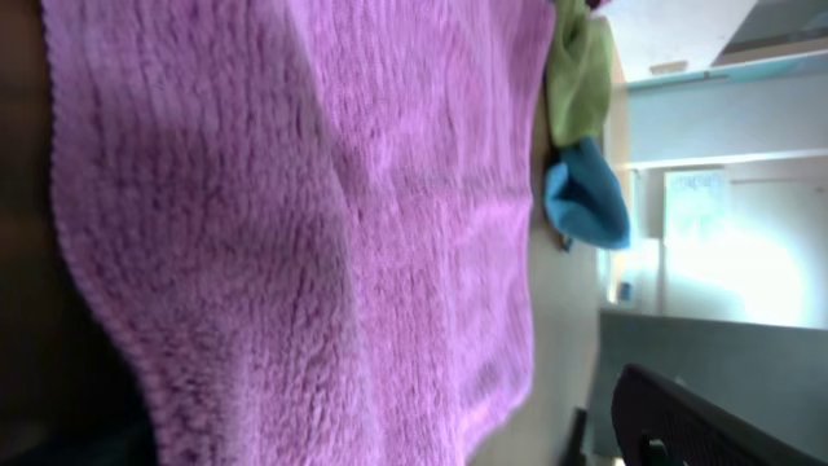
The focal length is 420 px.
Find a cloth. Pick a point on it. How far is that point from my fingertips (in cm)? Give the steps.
Where the fingertips would meet: at (412, 383), depth ≈ 9.5 cm
Cloth: at (585, 206), depth ≈ 41.5 cm
Forward = object depth - fingertip depth = 41.5 - 9.5 = 32.0 cm
Right of the fingertips ≈ 16.7 cm
Down from the fingertips ≈ -6.1 cm
Straight-line distance = sqrt(forward^2 + right^2 + down^2) = sqrt(32.0^2 + 16.7^2 + (-6.1)^2) = 36.6 cm
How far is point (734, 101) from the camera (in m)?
2.615
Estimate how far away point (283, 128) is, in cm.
10.8
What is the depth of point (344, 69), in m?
0.140
